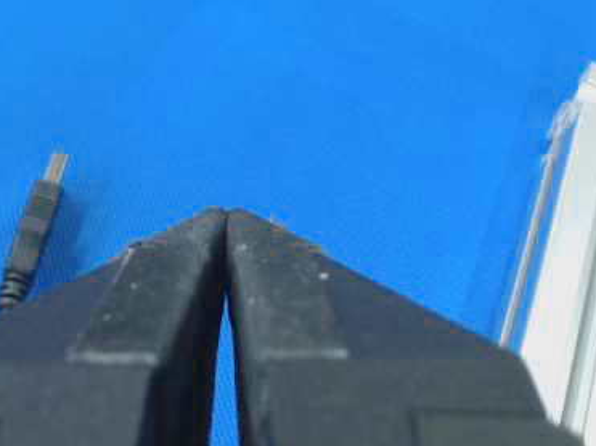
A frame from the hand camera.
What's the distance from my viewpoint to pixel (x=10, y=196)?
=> 10.8 inches.
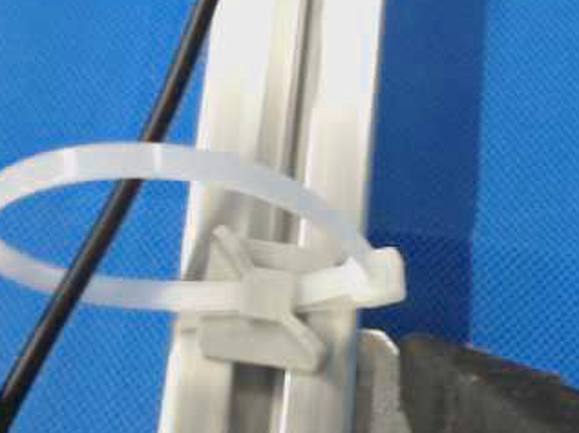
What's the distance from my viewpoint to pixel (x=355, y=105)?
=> 7.8 inches.
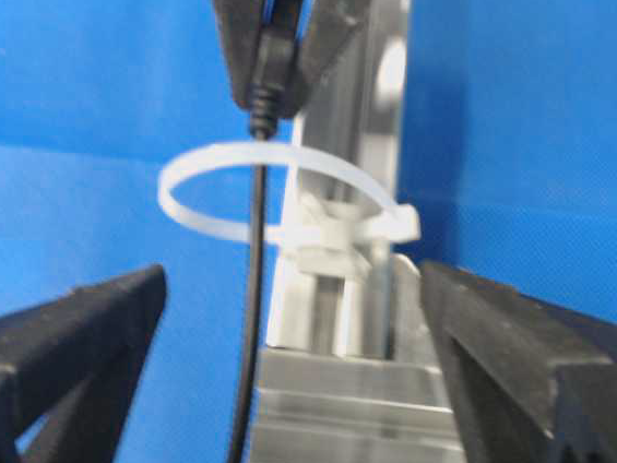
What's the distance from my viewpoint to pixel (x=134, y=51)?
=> 9.4 inches.
